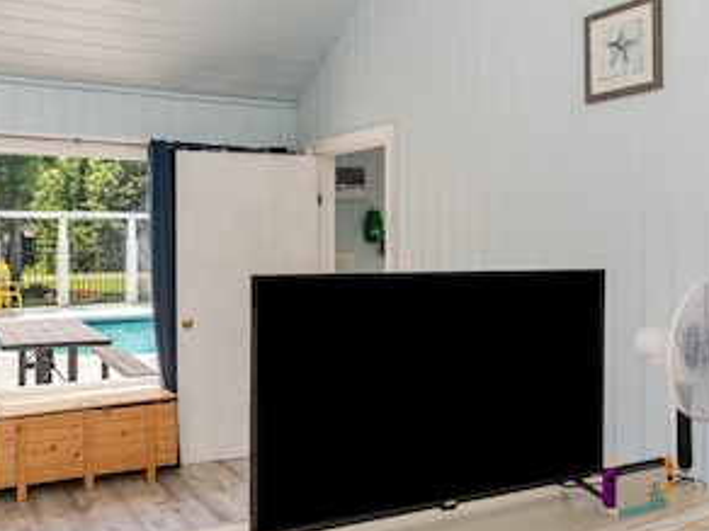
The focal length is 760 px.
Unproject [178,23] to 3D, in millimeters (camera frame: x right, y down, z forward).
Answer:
(-892, -1239, 3823)

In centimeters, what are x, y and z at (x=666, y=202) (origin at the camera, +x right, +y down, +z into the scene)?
(96, -20, 230)

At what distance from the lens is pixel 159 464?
4.35 meters

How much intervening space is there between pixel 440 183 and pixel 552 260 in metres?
0.79

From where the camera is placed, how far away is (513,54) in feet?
9.52

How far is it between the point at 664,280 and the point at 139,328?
16.6 feet

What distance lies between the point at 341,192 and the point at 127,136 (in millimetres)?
2053

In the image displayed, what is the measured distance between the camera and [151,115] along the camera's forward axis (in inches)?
175

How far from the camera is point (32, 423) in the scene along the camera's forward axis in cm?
399

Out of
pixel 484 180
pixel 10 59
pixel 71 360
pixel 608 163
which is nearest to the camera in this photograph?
pixel 608 163

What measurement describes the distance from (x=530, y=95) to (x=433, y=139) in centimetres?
66

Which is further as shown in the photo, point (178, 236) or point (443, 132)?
point (178, 236)

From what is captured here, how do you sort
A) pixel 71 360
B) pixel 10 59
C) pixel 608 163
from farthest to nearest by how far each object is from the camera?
pixel 71 360 > pixel 10 59 > pixel 608 163

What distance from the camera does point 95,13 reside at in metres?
3.64

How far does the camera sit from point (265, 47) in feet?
13.6

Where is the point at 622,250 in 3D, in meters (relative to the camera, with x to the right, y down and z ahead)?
(0.88, -0.05, 2.45)

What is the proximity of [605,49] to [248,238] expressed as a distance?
2.61 meters

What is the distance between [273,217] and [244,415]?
1.20 m

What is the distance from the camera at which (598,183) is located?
99.8 inches

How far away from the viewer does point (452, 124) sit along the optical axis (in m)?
3.27

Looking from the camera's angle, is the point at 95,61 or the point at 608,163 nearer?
the point at 608,163

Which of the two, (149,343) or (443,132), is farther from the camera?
(149,343)

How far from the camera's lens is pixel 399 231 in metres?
3.70
